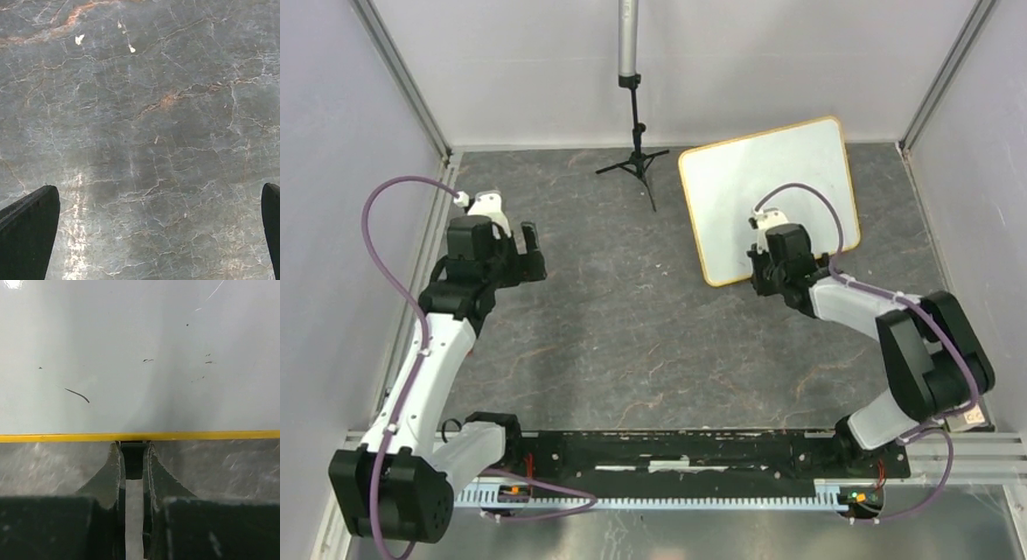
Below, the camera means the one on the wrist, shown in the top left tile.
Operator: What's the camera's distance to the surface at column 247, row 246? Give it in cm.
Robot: 31.0 cm
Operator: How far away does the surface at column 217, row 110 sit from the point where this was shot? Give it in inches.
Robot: 12.5 in
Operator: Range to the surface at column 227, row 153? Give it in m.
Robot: 0.316 m
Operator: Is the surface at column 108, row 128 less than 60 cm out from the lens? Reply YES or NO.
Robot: YES
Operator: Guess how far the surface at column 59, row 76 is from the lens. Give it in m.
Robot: 0.316 m
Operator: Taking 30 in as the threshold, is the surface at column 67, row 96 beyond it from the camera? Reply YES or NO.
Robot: NO
